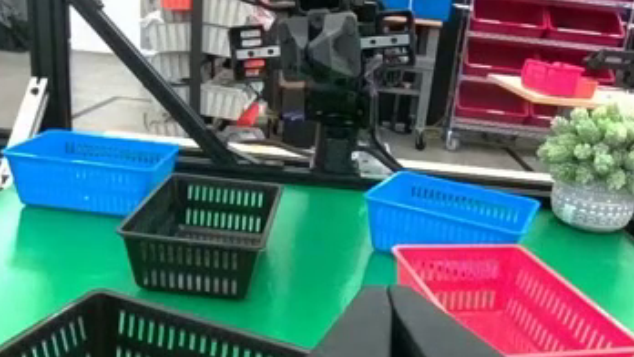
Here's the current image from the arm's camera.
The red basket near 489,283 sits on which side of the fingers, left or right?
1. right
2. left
1. right
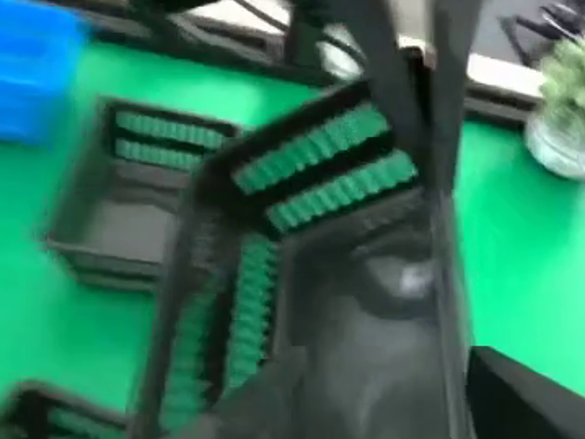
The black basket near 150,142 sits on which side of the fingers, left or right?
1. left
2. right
1. left
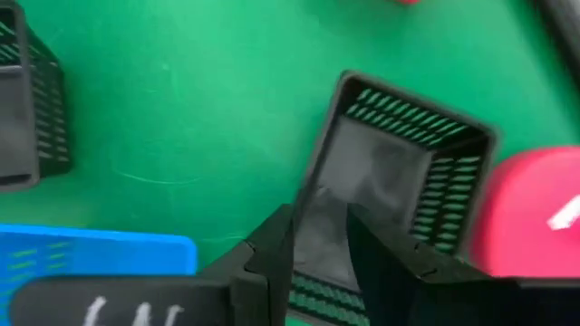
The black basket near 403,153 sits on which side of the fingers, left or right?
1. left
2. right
2. right
